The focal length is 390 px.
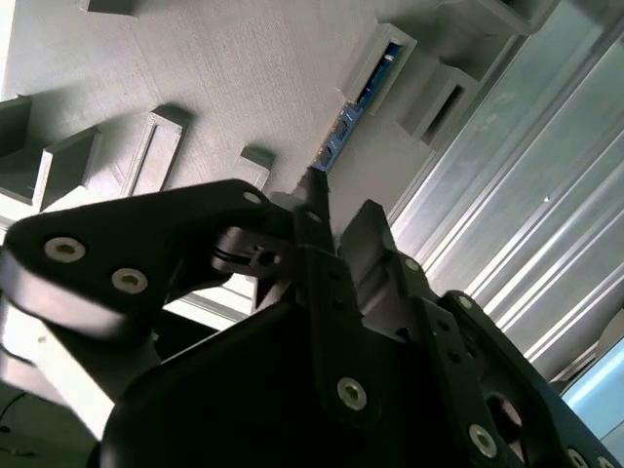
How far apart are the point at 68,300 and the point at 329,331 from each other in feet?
0.154

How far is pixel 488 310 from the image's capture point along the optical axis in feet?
0.870

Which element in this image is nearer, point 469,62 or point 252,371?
point 252,371

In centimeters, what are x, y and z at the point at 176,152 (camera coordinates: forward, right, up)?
(20.1, -7.0, 4.1)

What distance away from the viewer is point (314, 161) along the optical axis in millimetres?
207

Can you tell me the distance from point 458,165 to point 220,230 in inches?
6.34

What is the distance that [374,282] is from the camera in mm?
125

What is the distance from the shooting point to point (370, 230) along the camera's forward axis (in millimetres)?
141

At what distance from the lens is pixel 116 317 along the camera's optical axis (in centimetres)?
6.6

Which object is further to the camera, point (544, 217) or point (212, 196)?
point (544, 217)

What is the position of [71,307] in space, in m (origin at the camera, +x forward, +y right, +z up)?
(0.065, -0.041, -0.013)

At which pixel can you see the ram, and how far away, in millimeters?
(356, 107), 175 millimeters

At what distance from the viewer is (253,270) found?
111mm

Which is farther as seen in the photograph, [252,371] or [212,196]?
[212,196]

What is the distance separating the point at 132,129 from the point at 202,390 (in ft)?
0.569

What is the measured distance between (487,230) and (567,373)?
0.153 metres

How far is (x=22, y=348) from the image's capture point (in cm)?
7.0

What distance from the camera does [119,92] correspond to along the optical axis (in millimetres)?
189
